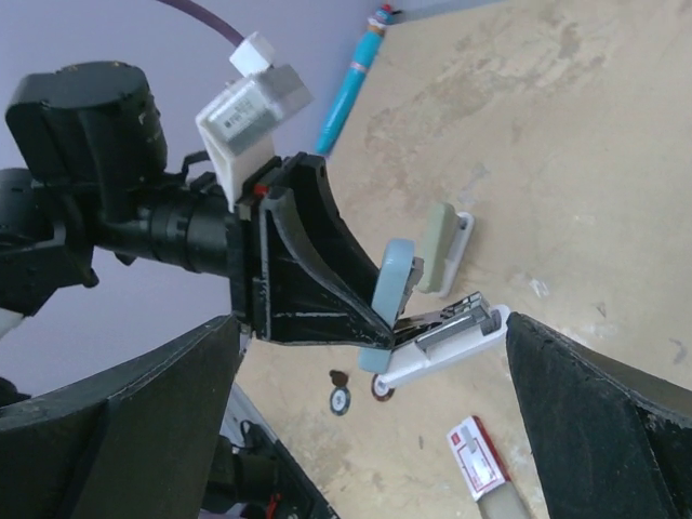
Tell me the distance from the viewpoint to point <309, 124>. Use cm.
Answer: 89.1 centimeters
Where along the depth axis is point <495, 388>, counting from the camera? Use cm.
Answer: 46.1 centimeters
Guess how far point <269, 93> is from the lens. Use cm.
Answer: 22.9 centimeters
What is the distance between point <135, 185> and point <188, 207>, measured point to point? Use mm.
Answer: 31 millimeters
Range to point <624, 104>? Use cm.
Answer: 44.9 centimeters
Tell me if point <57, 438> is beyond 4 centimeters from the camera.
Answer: Yes
